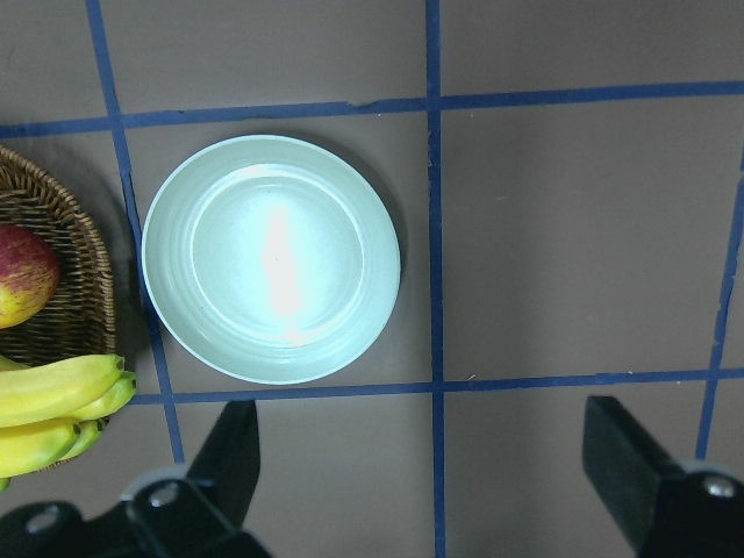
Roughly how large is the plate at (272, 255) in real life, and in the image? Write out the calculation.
Physical size ≈ 19.4 cm
Edges: (142, 259), (399, 259)
Size in pixels = 399 - 142 = 257 px
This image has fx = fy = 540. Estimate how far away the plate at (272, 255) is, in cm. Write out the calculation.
Distance = focal length · physical size / size in pixels = 540 · 19.4 / 257 = 40.8 cm
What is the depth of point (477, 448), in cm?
49.3
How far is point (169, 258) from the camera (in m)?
0.420
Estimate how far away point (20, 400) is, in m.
0.370
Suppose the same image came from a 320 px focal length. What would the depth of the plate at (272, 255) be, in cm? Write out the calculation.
Distance = focal length · physical size / size in pixels = 320 · 19.4 / 257 = 24.2 cm
